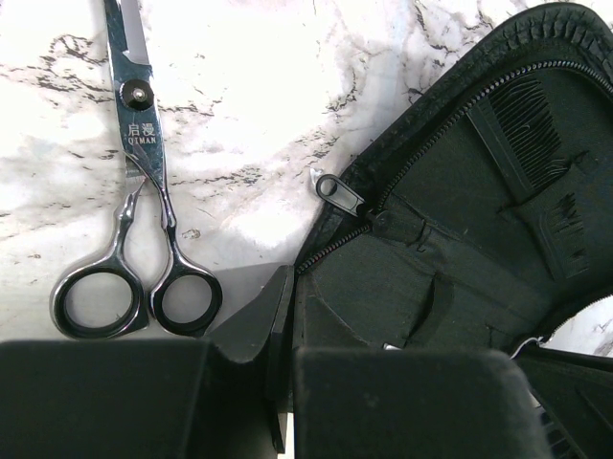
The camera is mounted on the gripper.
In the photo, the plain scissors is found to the left of the gripper.
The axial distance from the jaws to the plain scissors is 1.9 centimeters.
